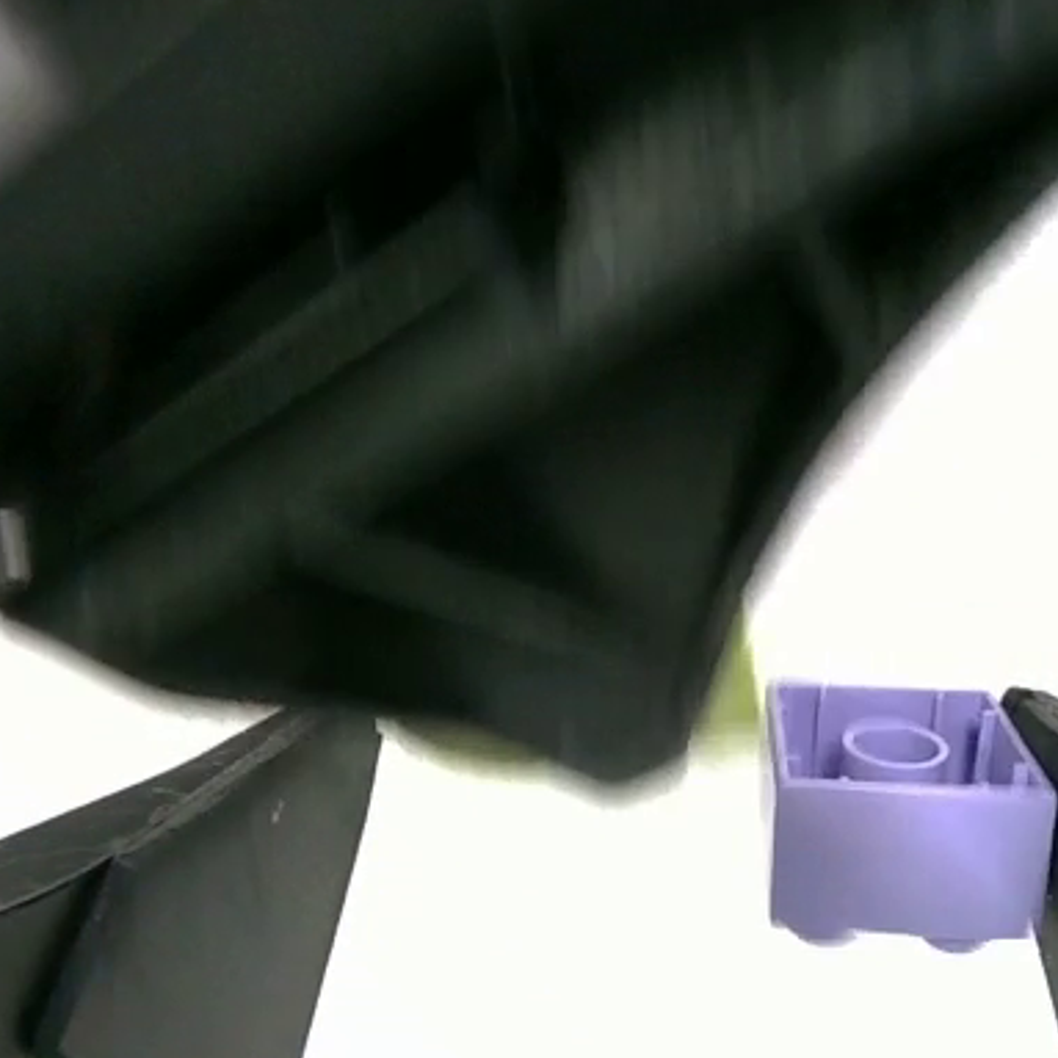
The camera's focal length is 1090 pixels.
Tell me the width of the purple brick in the real world. Give it in inches. -> 1.2 inches.
